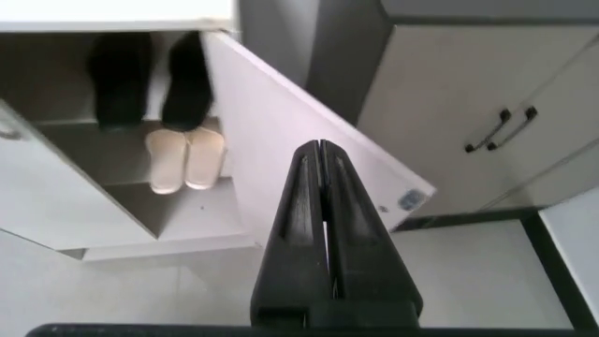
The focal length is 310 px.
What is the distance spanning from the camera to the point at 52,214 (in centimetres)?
69.3

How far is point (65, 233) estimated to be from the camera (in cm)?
80.3

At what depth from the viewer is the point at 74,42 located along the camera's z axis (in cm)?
56.9

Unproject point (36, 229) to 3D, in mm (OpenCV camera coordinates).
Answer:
(-657, 157, 763)

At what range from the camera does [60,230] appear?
0.786m

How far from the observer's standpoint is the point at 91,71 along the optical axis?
526 millimetres

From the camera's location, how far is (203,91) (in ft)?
1.693

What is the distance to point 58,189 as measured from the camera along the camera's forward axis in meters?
0.594

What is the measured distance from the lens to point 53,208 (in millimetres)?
667
